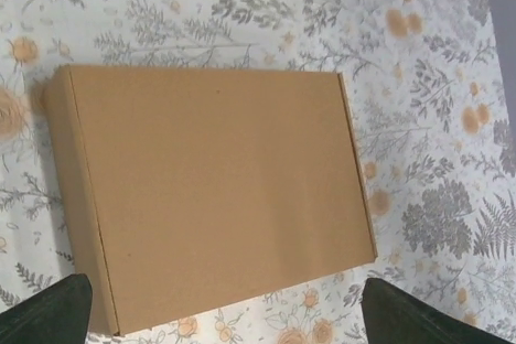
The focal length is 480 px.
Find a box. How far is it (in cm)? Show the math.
Position in the image: (212, 185)
Edges: (187, 70), (234, 302)
Size in pixels = sqrt((234 - 187)^2 + (302 - 70)^2) = 237 px
Physical size: about 17.7 cm
Distance from the camera = focal length * physical size / size in pixels = 480 * 17.7 / 237 = 35.8 cm
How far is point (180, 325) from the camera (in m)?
0.399
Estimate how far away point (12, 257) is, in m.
0.335
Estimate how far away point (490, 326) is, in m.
0.645
